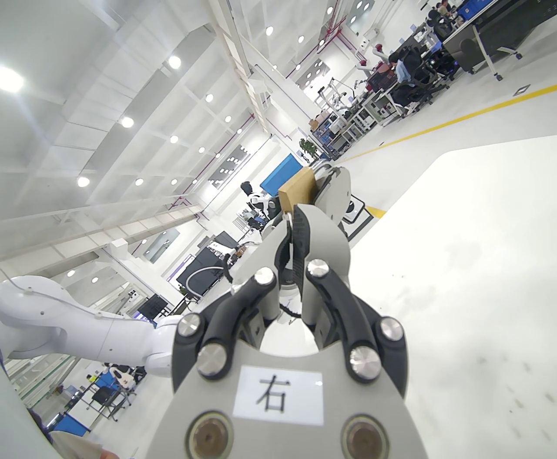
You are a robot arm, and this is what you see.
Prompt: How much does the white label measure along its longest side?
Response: 0.022 m

